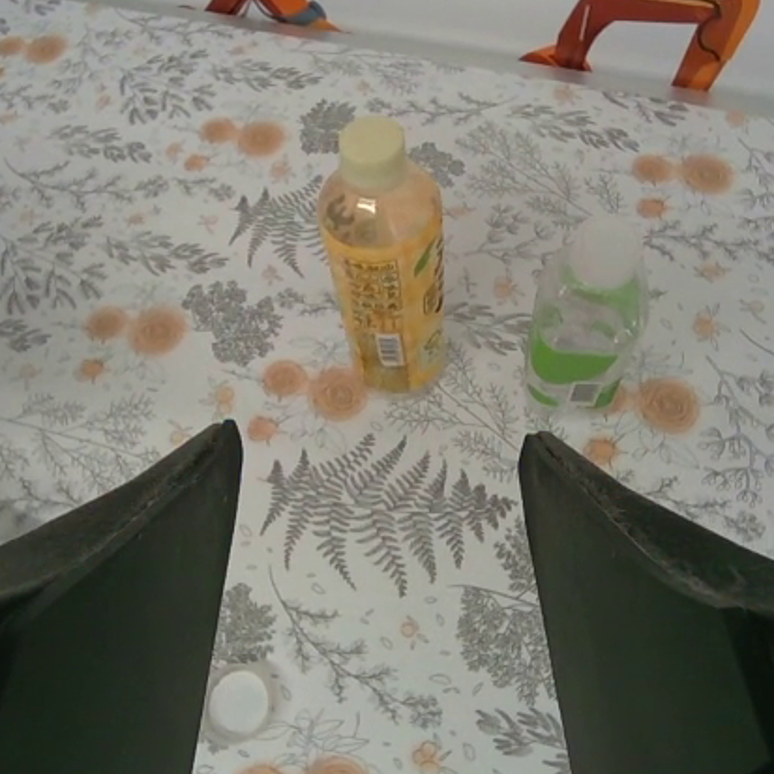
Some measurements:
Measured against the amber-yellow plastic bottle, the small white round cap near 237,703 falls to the left in the image.
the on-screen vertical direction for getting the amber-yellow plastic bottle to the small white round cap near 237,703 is down
